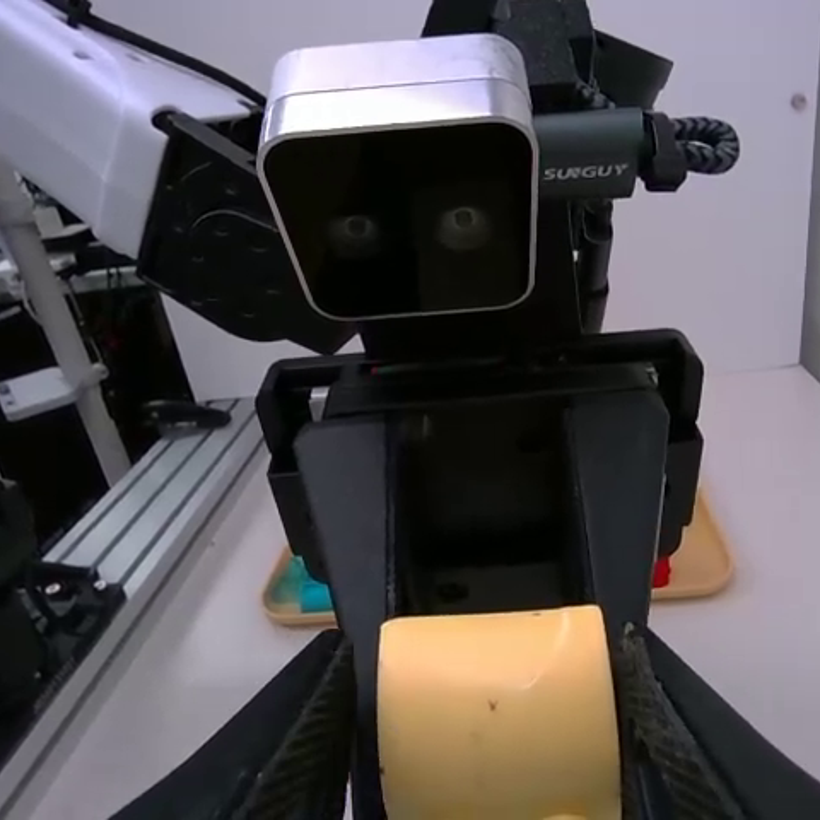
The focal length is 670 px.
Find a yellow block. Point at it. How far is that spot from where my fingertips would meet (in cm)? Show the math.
Where the fingertips would meet: at (483, 663), depth ≈ 9.5 cm
Yellow block: at (497, 713), depth ≈ 8.6 cm
Forward = object depth - fingertip depth = 8.6 - 9.5 = -0.9 cm
Right of the fingertips ≈ 0.2 cm
Down from the fingertips ≈ 0.3 cm
Straight-line distance = √(forward² + right² + down²) = √((-0.9)² + 0.2² + 0.3²) = 1.0 cm
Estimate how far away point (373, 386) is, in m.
0.144
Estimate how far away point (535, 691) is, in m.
0.088
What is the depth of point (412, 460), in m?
0.143
